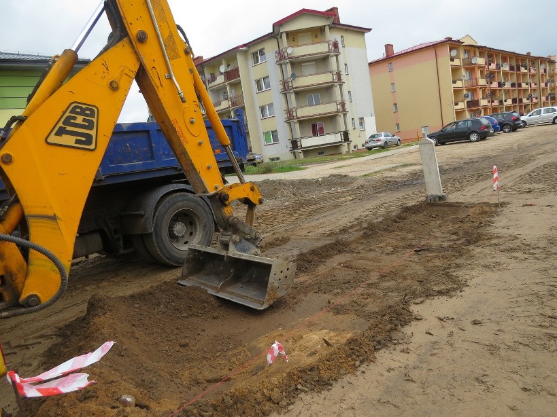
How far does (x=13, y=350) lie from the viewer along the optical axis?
179 inches

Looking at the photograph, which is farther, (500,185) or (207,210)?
(500,185)

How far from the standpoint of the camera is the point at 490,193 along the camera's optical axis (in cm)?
1010

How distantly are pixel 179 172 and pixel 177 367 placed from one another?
4.04 metres

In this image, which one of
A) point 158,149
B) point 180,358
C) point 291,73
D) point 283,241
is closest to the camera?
point 180,358

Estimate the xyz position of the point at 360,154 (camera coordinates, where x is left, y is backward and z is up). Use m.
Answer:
(-6.28, -33.34, 4.16)

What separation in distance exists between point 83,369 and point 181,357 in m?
0.86

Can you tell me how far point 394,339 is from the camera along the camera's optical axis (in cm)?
376

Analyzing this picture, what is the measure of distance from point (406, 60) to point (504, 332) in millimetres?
50518

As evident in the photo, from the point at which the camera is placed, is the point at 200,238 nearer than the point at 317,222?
Yes

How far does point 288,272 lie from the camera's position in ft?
15.5

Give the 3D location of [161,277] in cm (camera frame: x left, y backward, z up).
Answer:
(180, -666, -106)

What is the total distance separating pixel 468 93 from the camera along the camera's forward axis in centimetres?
5246

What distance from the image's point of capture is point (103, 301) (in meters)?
4.72

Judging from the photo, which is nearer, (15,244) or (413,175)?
(15,244)

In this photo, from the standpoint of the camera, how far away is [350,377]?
326cm

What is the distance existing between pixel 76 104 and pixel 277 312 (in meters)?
2.88

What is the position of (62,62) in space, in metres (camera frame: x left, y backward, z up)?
(2.01, -4.02, 1.37)

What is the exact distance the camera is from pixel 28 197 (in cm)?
350

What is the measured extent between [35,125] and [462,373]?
3.90 metres

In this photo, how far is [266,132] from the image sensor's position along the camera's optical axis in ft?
137

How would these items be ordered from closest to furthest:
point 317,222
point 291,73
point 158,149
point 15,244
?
point 15,244 → point 158,149 → point 317,222 → point 291,73

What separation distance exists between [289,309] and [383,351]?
140 centimetres
